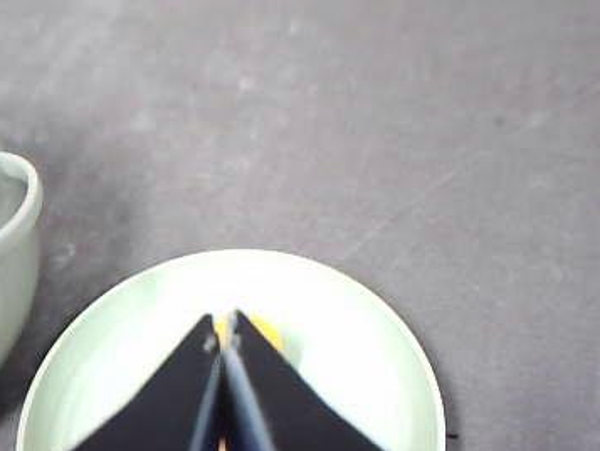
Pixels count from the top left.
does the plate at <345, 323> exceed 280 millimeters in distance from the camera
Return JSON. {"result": true}
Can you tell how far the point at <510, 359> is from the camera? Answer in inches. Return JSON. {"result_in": 16}
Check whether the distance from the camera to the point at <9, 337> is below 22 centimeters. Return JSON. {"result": false}
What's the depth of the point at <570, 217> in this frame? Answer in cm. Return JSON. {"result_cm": 47}
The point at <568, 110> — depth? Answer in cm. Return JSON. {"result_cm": 55}
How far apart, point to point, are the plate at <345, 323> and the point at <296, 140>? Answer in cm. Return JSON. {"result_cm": 17}
